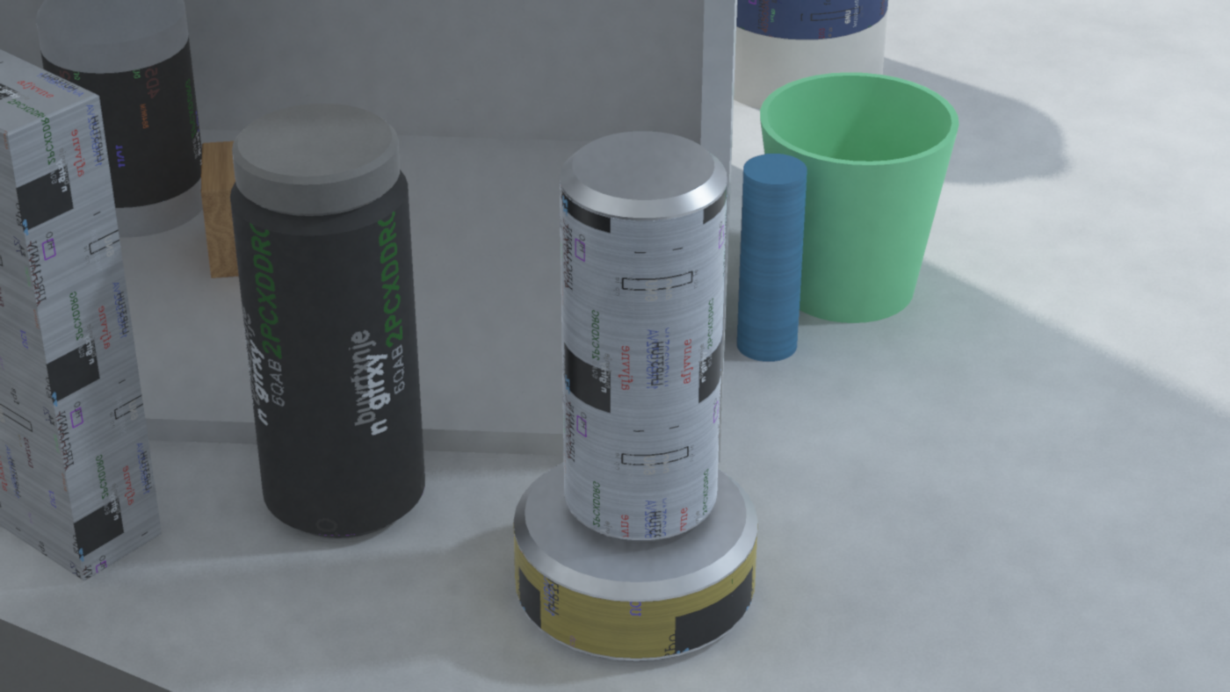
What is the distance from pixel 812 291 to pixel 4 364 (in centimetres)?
33.9

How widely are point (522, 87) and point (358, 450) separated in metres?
0.297

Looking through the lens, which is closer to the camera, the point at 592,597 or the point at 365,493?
the point at 592,597

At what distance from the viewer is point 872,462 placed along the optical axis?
2.787 feet

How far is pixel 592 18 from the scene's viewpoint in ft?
3.308

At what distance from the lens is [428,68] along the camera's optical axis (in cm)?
102.8

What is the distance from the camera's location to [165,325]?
2.988 ft

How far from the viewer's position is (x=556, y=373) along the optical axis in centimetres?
88.1

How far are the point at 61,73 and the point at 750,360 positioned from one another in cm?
31.4

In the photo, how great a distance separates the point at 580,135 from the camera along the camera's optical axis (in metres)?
1.042

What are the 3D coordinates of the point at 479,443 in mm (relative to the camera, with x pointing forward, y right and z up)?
(852, -52, -38)

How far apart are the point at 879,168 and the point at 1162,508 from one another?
6.79 inches

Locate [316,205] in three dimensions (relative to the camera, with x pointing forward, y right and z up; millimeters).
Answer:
(729, -98, 46)

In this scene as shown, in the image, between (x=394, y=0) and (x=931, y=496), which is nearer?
(x=931, y=496)

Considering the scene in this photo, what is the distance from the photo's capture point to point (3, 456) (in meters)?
0.789

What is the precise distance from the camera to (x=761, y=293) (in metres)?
0.889

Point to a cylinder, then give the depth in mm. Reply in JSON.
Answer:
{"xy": [770, 256], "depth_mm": 879}

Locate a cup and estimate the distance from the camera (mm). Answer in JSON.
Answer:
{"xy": [862, 200], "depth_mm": 887}

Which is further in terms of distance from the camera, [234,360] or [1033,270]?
[1033,270]
